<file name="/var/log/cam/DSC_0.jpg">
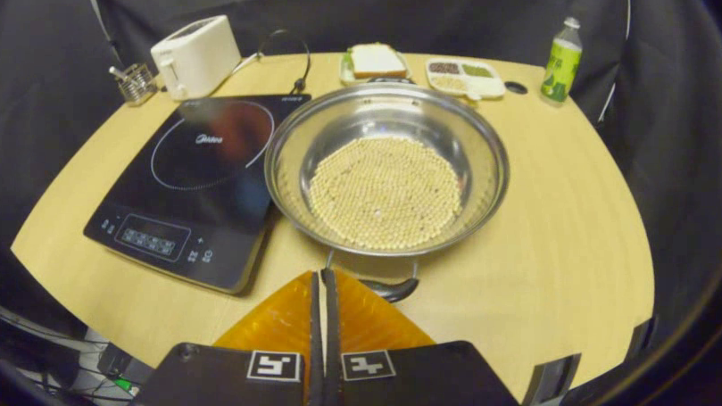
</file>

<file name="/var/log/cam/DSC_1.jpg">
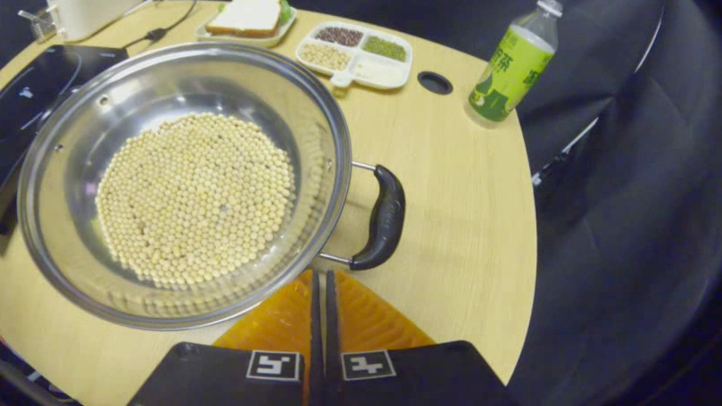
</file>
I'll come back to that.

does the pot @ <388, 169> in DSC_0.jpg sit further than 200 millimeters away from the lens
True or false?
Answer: true
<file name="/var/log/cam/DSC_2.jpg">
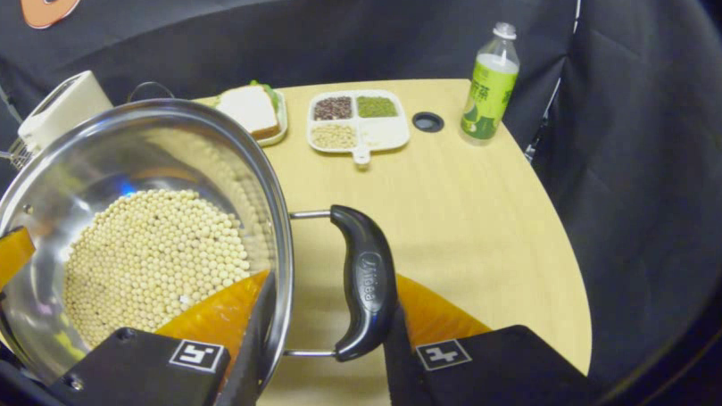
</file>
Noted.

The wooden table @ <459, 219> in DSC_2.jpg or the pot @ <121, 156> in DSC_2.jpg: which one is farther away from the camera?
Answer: The wooden table is deeper.
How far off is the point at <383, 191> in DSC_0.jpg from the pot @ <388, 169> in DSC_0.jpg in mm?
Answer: Somewhere around 41 millimeters.
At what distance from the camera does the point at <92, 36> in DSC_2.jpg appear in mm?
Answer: I'd say 346 millimeters.
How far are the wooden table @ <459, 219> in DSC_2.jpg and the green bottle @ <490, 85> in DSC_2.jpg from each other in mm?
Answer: Straight line: 212 millimeters.
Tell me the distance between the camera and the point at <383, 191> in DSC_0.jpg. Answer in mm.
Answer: 360 millimeters from the camera.
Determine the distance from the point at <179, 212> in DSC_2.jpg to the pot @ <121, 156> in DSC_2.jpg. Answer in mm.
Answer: About 82 millimeters.
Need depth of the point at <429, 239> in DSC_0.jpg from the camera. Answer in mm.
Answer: It's 316 millimeters away.
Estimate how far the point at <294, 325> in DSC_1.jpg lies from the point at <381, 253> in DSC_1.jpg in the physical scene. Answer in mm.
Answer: Just about 75 millimeters.
